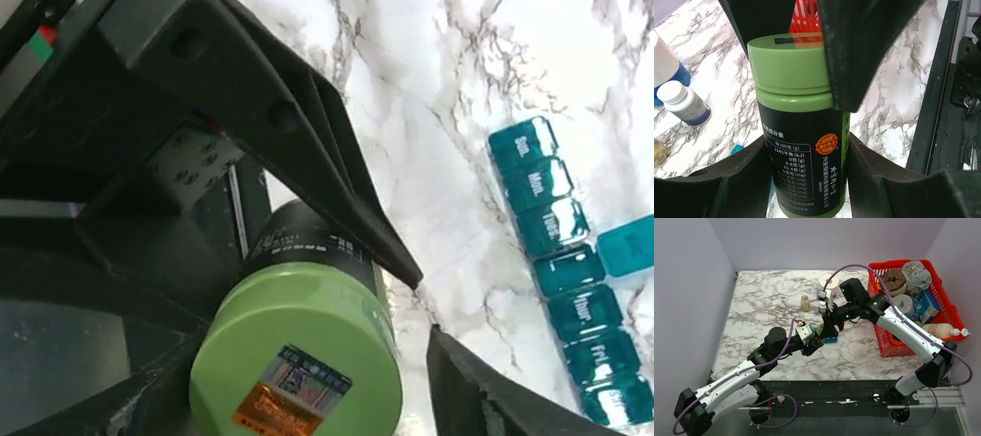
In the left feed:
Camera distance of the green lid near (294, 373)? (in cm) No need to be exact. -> 12 cm
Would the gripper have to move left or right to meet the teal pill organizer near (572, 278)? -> right
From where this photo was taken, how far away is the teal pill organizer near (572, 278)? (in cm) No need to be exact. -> 33 cm
